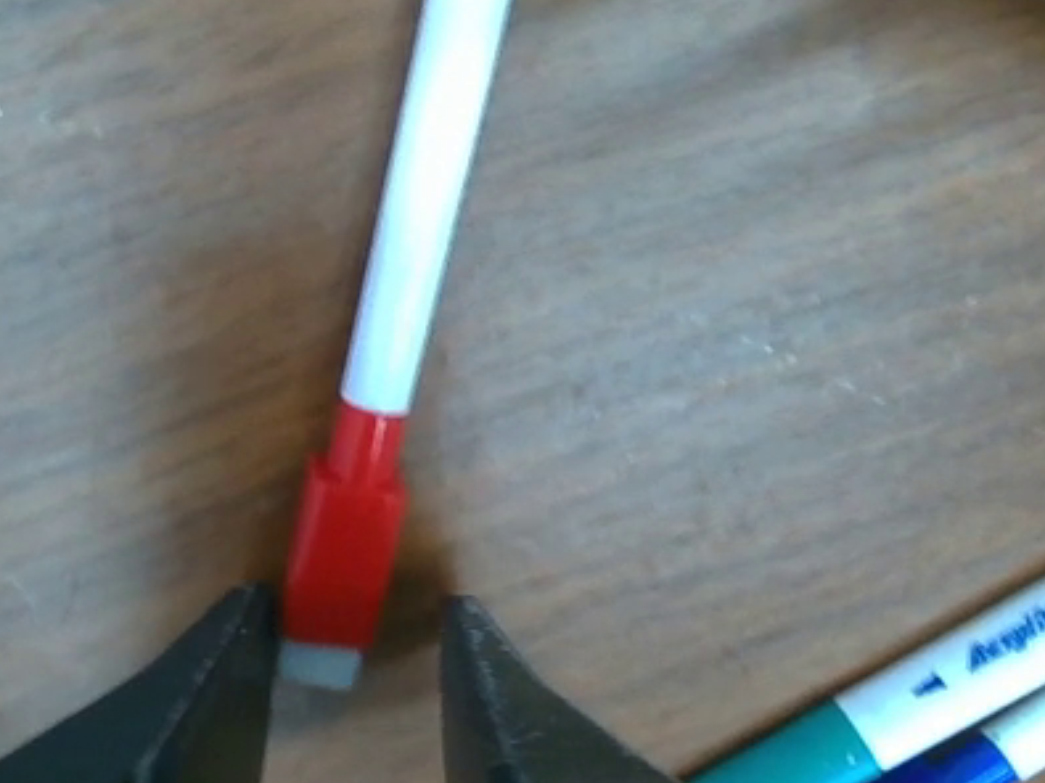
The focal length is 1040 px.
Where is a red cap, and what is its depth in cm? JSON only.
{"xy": [345, 548], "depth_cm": 13.7}
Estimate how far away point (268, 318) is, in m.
0.137
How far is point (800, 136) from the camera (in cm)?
13.6
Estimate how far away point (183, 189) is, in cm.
13.0
